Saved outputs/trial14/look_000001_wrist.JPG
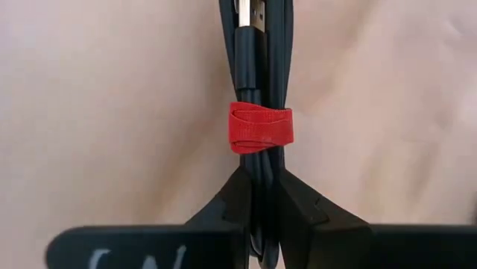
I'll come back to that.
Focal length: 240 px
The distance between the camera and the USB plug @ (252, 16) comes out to 8.8 centimetres.
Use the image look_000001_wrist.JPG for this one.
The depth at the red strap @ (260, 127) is 8.4 centimetres.
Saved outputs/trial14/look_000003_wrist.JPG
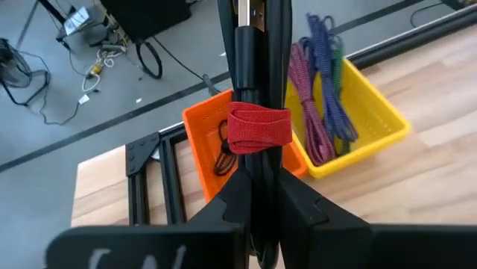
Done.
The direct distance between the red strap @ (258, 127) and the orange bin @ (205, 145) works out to 26.7 centimetres.
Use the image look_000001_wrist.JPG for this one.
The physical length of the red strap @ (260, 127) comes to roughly 2.4 centimetres.
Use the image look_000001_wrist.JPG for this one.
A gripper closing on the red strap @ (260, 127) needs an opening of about 1.6 centimetres.
